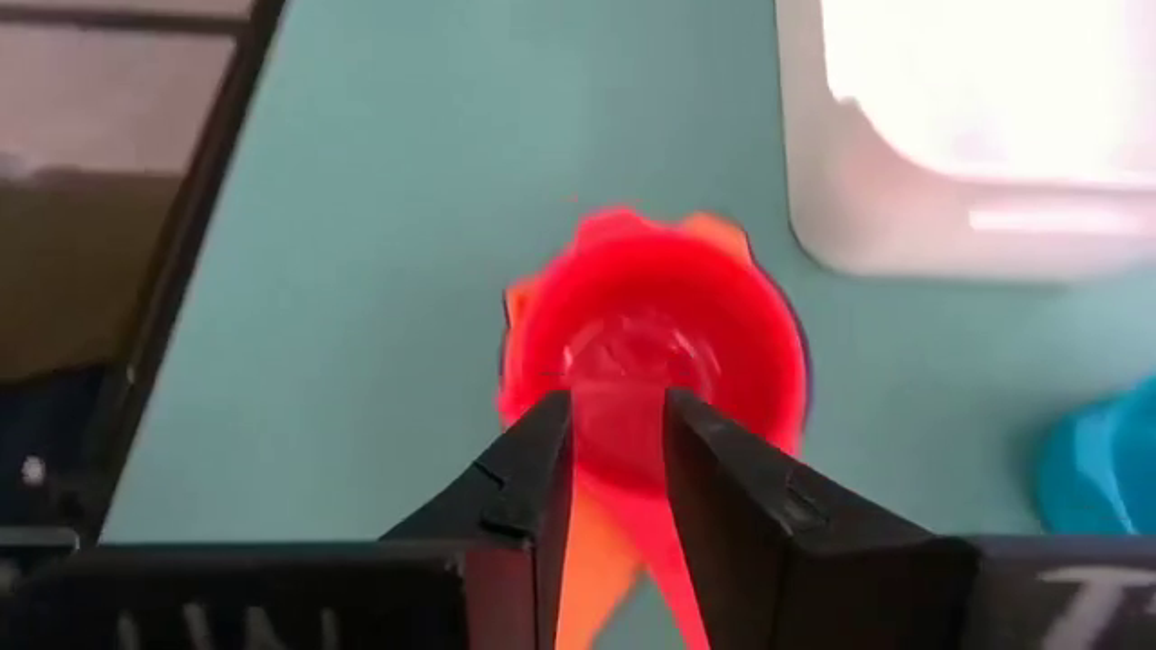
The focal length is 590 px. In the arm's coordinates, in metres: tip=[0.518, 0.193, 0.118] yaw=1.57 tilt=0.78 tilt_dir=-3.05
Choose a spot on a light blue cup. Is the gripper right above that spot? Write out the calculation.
Light blue cup: pixel (1097, 459)
Going straight down, the gripper lands at: (633, 468)
Offset right in the picture ≈ 0.131 m
Offset up in the picture ≈ 0.005 m
Picture right, in the arm's axes = (cos(yaw), sin(yaw)) = (cos(1.57), sin(1.57)) = (0.001, 1.000)
Picture up, in the arm's axes = (-sin(yaw), cos(yaw)) = (-1.000, 0.001)
Move = offset right × picture right + offset up × picture up = 0.131 × (0.001, 1.000) + 0.005 × (-1.000, 0.001) = (-0.005, 0.131) m
Target = tip + move = (0.518, 0.193) + (-0.005, 0.131) = (0.513, 0.324) m
Distance to move = √((-0.005)² + 0.131²) = 0.131 m
Lined up (within 0.02 m)? 0.131 ≥ 0.02, so no
